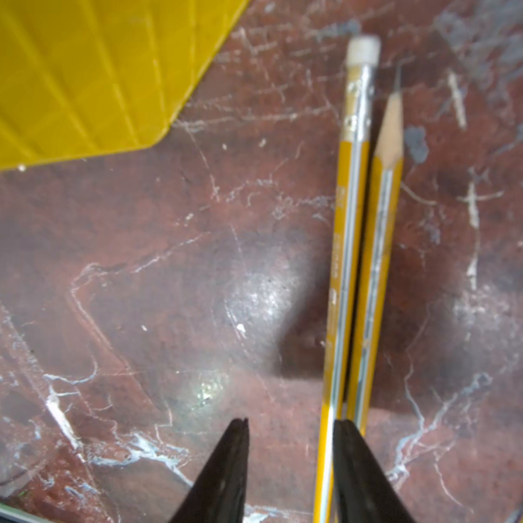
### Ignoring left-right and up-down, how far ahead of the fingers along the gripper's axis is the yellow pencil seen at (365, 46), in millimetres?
Around 15 mm to go.

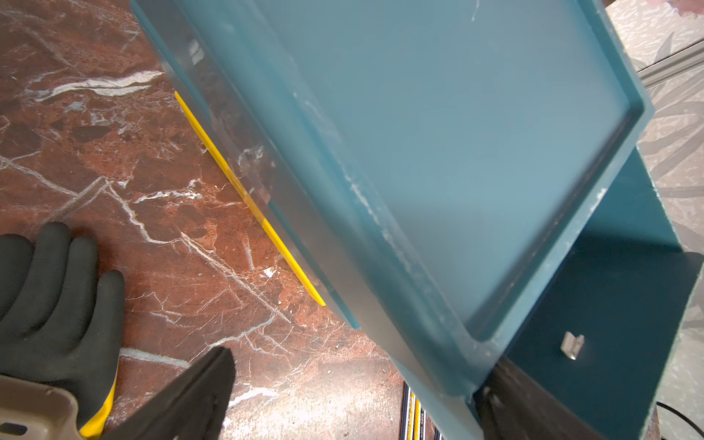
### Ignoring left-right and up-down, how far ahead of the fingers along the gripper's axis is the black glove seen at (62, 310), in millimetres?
Around 78 mm to go.

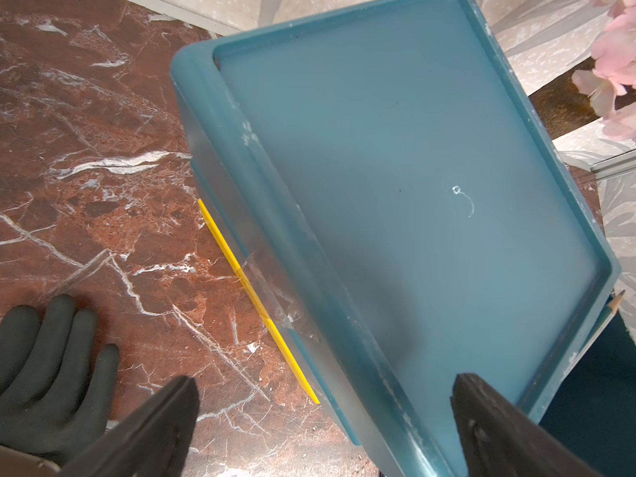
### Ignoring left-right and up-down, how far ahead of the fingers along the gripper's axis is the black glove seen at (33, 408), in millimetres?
Around 66 mm to go.

